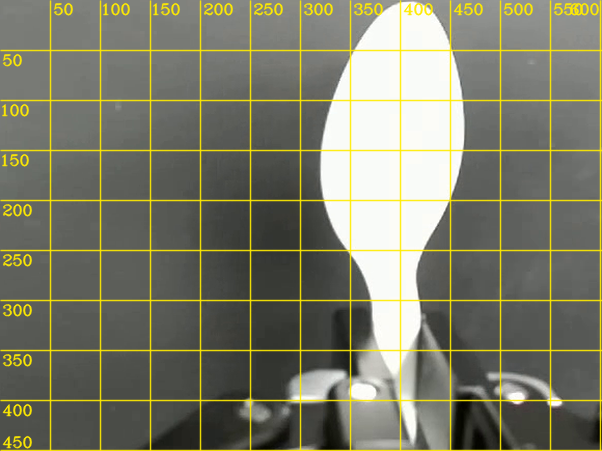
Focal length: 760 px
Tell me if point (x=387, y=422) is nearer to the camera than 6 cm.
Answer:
Nope.
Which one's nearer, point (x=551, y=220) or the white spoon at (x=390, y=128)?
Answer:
Of point (x=551, y=220) and the white spoon at (x=390, y=128), the shallower in depth is the white spoon at (x=390, y=128).
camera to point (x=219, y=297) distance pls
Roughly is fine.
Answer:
The camera sees point (x=219, y=297) at a depth of 20 cm.
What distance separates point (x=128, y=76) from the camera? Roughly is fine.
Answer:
Point (x=128, y=76) sits 19 cm from the camera.
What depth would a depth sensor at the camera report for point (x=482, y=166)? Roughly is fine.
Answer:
In camera coordinates, point (x=482, y=166) has a depth of 20 cm.
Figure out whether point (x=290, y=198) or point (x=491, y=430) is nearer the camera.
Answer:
Depth-wise, of point (x=491, y=430) and point (x=290, y=198), the nearer is point (x=491, y=430).
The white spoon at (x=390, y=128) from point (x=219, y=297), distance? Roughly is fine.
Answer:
The Euclidean distance from the white spoon at (x=390, y=128) to point (x=219, y=297) measures 7 cm.
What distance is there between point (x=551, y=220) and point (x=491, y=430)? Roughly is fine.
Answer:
The 3D distance between point (x=551, y=220) and point (x=491, y=430) comes to 10 cm.
